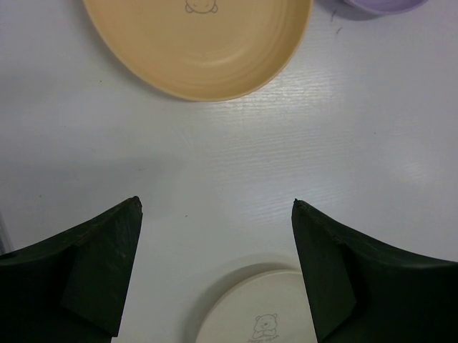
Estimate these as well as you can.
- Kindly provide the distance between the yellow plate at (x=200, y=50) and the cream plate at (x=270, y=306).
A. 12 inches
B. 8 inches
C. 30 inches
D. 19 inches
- A
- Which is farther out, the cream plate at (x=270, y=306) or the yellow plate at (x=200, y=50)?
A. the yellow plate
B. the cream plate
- B
